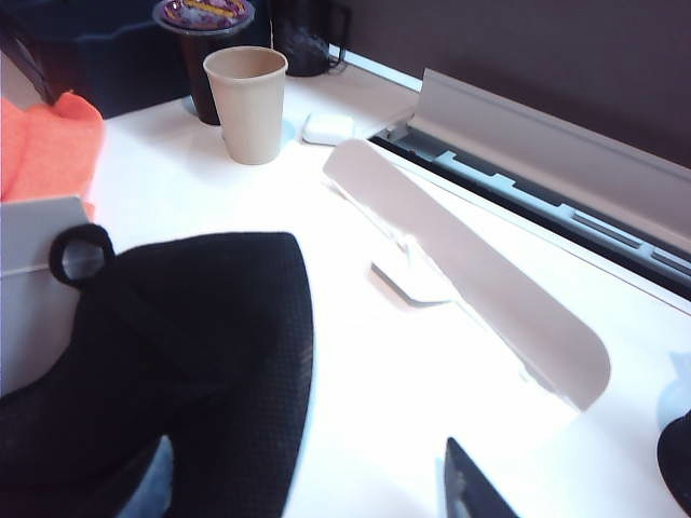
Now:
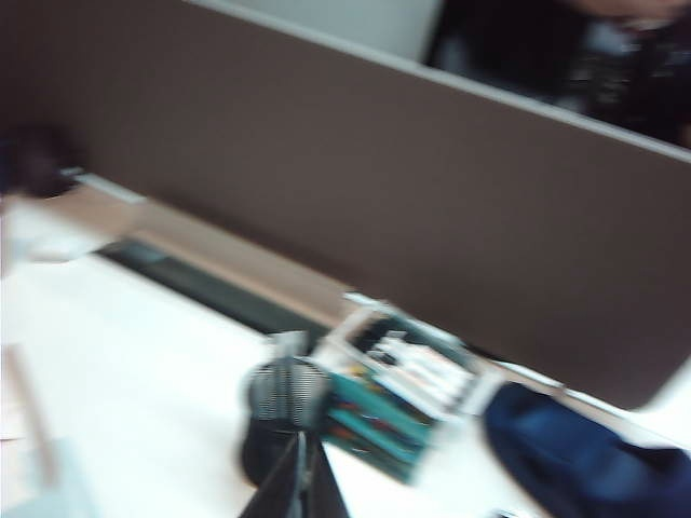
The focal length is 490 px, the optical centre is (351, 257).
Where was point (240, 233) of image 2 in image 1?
[573, 122]
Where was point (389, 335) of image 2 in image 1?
out of view
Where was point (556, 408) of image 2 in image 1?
out of view
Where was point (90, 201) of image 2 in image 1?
[359, 83]
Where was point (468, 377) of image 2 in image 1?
out of view
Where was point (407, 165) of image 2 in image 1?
out of view
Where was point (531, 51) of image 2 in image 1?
out of view
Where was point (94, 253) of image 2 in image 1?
[370, 140]
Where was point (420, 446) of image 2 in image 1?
out of view
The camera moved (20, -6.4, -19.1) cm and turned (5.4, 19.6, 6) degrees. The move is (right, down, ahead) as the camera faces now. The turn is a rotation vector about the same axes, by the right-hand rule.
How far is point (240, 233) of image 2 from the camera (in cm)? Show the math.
Match in image 1: (573, 122)
Lens distortion: small
Without the rotation = (573, 122) rotated by (-5.4, -19.6, -6) degrees = (378, 168)
Disparity in x = 378 - 240 = 138 px
Pixels from centre = 378 - 351 = 27 px
Depth = (focal length * move right - pixels from centre * move ahead) / disparity = (490 * 20 - 27 * (-19.1)) / 138 = (9800 - (-515.7)) / 138 = 10315.7 / 138 = 74.8 cm
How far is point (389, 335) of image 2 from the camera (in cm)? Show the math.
Match in image 1: out of view, so can't triangulate
Depth ~ 59.2 cm
